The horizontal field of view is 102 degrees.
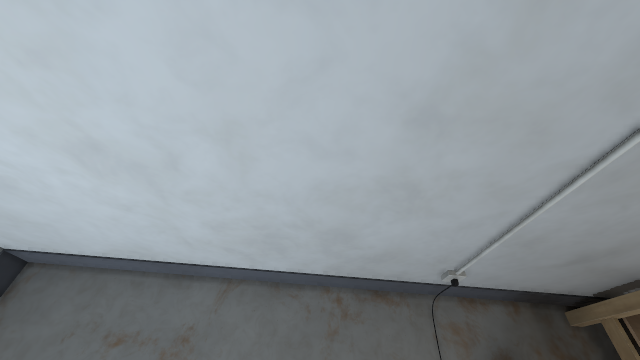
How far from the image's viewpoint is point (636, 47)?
17.84 inches

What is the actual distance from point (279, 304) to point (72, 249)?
3.647 feet

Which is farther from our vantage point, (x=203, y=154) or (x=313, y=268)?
(x=313, y=268)

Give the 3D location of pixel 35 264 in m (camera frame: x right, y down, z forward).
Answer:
(-1.645, 0.489, 1.513)

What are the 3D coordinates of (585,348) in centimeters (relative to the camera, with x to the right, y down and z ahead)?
(142.9, 90.7, 140.9)

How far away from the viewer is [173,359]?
1273 millimetres

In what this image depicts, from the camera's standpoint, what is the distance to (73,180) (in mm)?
869

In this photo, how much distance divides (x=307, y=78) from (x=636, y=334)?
6.311 feet

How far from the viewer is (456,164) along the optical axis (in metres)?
0.702

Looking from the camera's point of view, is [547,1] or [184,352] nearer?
[547,1]

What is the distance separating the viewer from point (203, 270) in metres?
1.447

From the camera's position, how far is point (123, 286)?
1467 mm

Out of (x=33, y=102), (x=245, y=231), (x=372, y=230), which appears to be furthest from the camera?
(x=245, y=231)

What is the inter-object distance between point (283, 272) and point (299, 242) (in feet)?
1.239

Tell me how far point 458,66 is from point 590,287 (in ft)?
5.190

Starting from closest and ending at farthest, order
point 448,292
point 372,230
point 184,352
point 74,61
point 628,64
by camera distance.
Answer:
1. point 628,64
2. point 74,61
3. point 372,230
4. point 184,352
5. point 448,292

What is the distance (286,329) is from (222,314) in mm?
355

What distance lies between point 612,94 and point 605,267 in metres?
1.056

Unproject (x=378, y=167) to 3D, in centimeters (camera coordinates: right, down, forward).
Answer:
(16.3, -3.5, 73.0)

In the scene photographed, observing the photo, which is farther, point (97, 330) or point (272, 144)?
point (97, 330)

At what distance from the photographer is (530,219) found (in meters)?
0.849

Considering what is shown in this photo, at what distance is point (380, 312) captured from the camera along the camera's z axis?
1461 millimetres

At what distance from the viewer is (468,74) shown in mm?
508
